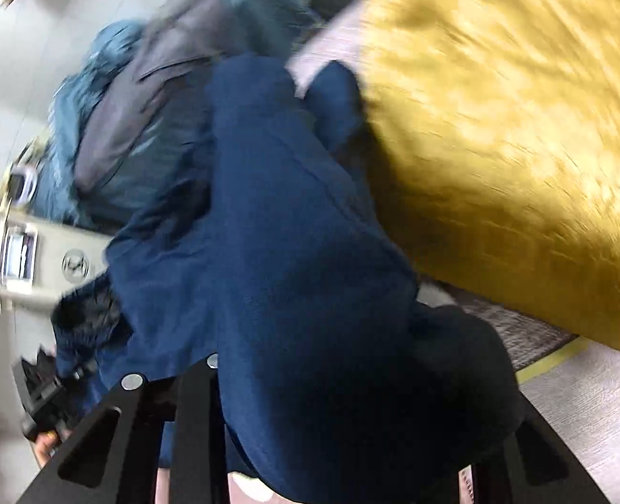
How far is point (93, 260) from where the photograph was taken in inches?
43.62

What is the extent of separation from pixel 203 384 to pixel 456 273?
0.164m

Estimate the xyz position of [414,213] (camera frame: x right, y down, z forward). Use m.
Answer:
(0.066, -0.023, 0.175)

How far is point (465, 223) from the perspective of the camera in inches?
5.96

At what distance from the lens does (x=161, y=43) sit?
20.46 inches

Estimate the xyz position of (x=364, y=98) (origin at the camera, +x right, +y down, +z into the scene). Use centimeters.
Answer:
(4.0, -11.1, 18.8)

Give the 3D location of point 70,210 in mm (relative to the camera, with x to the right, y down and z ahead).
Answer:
(-1189, -178, 1075)

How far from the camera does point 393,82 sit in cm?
16.7

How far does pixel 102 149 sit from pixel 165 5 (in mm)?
599

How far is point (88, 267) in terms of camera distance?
3.547 ft

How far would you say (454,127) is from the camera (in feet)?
0.459

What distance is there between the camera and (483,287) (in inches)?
6.63

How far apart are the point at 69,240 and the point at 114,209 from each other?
48.9 centimetres

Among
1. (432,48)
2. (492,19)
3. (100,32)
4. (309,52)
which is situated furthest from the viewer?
(100,32)

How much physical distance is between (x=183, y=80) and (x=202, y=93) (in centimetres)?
7.5

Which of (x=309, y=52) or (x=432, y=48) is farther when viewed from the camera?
(x=309, y=52)

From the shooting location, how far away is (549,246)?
11.8cm

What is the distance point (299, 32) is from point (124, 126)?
60.2cm

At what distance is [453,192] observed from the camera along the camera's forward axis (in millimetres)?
150

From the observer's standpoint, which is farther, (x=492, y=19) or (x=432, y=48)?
(x=432, y=48)

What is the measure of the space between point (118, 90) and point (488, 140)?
4.124 ft

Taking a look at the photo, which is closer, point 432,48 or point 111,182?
point 432,48

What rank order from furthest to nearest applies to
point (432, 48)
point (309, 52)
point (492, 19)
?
point (309, 52)
point (432, 48)
point (492, 19)
